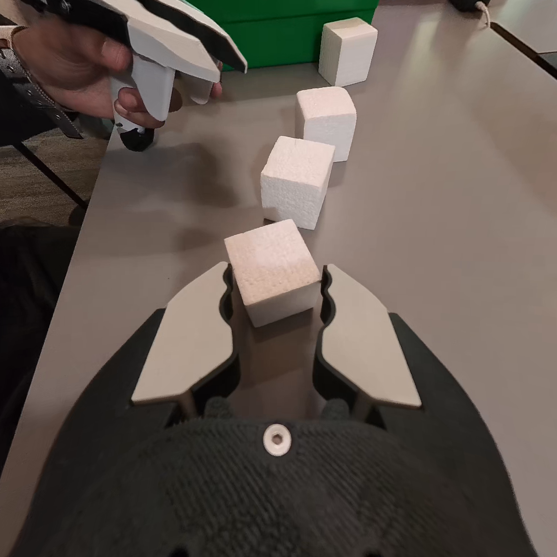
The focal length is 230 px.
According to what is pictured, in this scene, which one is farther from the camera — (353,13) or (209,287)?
(353,13)

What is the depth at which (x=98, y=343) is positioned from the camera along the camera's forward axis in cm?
17.0

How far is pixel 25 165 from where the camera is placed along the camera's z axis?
1.343 m

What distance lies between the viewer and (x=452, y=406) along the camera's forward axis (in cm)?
6.2

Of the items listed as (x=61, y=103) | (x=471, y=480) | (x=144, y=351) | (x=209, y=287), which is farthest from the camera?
(x=61, y=103)

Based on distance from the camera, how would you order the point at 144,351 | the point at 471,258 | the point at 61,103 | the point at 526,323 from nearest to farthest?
the point at 144,351
the point at 526,323
the point at 471,258
the point at 61,103

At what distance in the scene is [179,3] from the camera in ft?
0.589

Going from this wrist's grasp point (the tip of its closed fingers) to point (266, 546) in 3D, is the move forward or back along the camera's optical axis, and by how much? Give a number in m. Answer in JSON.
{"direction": "back", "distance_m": 0.108}

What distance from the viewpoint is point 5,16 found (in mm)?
193

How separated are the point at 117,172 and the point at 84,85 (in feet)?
0.238

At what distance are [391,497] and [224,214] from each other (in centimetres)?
21.8

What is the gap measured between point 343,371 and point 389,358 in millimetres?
17

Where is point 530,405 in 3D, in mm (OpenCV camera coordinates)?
(157, 79, 146)

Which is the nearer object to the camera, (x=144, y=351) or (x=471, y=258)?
(x=144, y=351)

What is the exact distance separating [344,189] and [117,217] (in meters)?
0.222

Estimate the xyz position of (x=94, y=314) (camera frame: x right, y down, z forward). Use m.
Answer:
(-0.142, 0.028, 0.180)

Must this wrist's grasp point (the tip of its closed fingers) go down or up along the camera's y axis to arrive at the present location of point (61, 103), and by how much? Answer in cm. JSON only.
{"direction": "up", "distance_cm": 15.8}

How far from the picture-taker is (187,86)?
0.215 meters

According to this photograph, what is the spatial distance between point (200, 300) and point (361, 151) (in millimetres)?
252

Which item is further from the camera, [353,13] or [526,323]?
[353,13]

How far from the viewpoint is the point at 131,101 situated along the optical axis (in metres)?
0.200

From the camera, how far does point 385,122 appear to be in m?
0.279

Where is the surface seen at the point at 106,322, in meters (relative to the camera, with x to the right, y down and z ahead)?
(-0.130, 0.033, 0.177)

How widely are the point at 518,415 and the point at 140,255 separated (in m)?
0.292

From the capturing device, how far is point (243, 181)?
0.241 meters

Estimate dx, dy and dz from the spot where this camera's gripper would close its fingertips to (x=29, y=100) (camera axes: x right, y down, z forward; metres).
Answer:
(-0.230, -0.157, 0.070)

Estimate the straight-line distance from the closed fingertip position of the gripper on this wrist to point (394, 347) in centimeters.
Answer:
8.4
